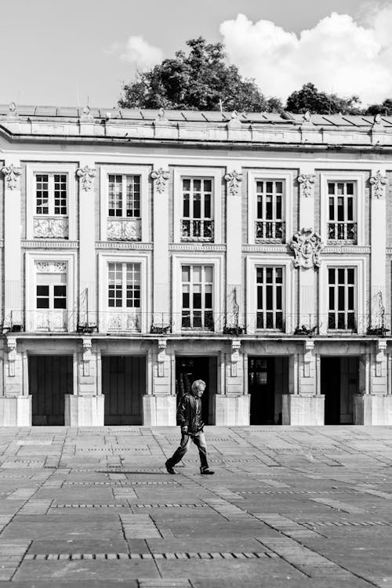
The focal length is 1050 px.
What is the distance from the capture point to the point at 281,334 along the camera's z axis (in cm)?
4050

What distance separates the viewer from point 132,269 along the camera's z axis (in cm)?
4028

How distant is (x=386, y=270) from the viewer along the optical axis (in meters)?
41.5

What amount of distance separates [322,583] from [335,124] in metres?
36.7

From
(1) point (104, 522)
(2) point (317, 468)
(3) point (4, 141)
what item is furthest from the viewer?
(3) point (4, 141)

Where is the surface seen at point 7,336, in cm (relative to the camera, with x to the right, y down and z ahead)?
(-698, 158, 3869)

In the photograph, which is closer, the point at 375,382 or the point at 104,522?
the point at 104,522

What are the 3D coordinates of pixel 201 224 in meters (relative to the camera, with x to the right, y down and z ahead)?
(0.23, -2.70, 40.62)

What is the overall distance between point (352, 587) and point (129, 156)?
104 feet

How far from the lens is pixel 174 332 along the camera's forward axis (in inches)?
1582

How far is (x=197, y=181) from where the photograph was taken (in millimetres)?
40750

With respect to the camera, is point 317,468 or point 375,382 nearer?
point 317,468

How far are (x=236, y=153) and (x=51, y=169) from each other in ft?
23.5

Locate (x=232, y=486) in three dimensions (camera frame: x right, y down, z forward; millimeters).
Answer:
(718, 3789, 20578)

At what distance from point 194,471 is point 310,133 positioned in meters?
20.0

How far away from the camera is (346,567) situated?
10.8 m

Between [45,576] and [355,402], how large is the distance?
32.4m

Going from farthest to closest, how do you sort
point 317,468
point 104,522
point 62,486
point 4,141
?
point 4,141, point 317,468, point 62,486, point 104,522

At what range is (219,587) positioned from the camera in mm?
9703

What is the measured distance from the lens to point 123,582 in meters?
9.76

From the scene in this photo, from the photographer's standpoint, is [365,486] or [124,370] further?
[124,370]

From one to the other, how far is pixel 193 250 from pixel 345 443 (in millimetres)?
9977

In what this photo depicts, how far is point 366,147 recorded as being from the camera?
4106 cm
